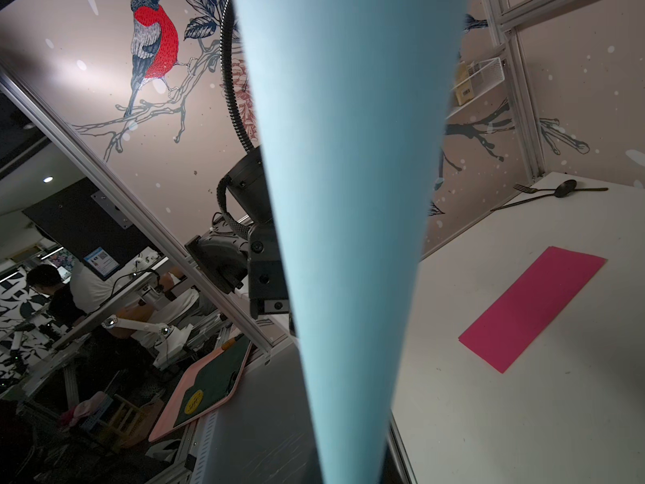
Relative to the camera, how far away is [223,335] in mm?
1206

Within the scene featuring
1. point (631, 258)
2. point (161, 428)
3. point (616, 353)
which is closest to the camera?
point (616, 353)

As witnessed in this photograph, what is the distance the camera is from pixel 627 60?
49.0 cm

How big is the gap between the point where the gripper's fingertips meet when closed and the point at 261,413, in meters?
0.730

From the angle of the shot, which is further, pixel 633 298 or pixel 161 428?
pixel 161 428

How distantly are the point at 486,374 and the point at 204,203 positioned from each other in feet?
2.407

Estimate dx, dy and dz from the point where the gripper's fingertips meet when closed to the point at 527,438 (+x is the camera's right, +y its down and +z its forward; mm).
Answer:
(280, 213, 272)

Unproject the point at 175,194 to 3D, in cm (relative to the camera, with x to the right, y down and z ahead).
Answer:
(-37.0, -11.4, 73.0)

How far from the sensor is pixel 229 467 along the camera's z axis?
644 millimetres

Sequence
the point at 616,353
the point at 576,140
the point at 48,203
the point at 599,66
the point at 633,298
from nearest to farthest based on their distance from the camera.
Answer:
the point at 616,353 → the point at 633,298 → the point at 599,66 → the point at 576,140 → the point at 48,203

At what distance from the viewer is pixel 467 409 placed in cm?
44.0

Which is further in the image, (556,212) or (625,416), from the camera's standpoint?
(556,212)

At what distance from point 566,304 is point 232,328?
3.622ft

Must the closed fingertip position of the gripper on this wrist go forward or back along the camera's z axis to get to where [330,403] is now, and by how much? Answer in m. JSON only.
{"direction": "back", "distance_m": 0.022}

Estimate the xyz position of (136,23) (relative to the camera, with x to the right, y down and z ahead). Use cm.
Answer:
(-38.6, -42.8, 60.4)

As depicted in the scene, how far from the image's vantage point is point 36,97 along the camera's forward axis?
0.625m

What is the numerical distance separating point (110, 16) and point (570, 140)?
112.3cm

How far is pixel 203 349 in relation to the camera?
1.308 m

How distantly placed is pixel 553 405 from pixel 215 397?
0.840 metres

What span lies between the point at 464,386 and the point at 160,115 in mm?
838

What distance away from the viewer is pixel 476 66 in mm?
658

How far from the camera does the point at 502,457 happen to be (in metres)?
0.369

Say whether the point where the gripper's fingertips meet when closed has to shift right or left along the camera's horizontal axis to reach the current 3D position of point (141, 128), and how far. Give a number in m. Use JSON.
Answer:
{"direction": "left", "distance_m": 0.431}

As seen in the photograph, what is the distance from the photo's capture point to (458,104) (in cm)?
63.4

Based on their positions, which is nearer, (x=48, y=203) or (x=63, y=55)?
(x=63, y=55)

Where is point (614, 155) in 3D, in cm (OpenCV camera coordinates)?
(70.8, -19.5, 59.1)

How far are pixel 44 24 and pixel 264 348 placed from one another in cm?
86.5
